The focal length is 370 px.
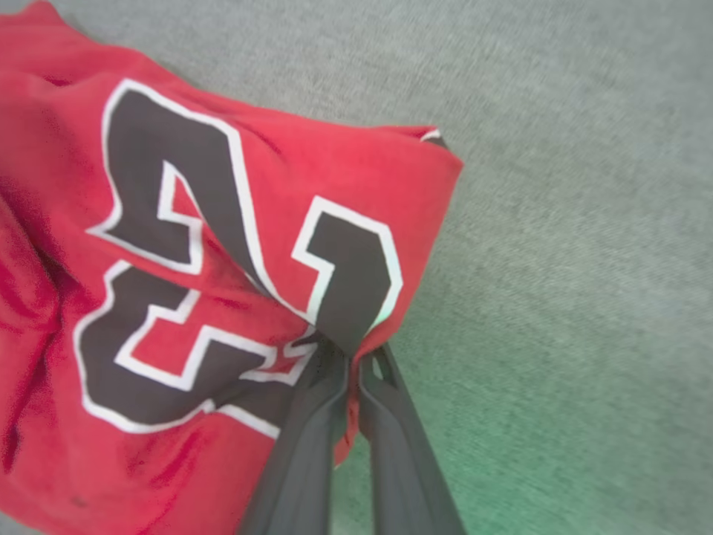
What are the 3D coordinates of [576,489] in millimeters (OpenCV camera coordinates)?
(64, 65, 106)

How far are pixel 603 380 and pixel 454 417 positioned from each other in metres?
0.045

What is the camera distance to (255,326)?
0.307ft

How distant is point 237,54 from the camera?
0.141 meters

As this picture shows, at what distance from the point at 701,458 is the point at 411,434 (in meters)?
0.104

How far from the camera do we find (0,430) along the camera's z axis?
0.318 ft

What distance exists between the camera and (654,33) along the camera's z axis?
0.135m

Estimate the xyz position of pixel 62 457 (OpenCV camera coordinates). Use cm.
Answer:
(-8.0, 5.2, 9.5)

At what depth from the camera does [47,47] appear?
0.126 metres

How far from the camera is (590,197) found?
120 mm

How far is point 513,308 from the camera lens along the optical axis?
115 millimetres

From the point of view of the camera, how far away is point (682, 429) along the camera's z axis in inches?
4.19

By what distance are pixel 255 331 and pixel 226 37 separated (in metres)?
0.122

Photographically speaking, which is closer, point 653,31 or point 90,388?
point 90,388

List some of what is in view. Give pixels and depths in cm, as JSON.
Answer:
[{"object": "garment", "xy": [170, 246], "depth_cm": 9.6}]

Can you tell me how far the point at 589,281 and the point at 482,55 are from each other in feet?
0.291

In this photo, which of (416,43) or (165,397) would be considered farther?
(416,43)
